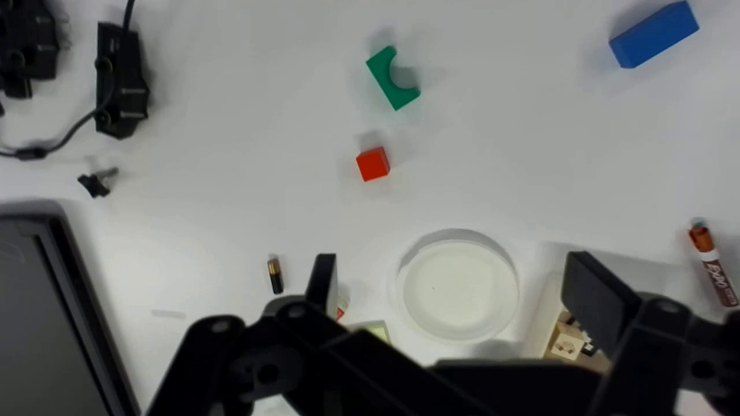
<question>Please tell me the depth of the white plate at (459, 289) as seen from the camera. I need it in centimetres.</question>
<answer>53.9 cm.</answer>
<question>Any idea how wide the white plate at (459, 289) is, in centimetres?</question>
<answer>15.0 cm.</answer>
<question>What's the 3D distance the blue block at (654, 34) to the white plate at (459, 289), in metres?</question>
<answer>0.335 m.</answer>
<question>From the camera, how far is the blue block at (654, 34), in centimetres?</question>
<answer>38.6 cm.</answer>
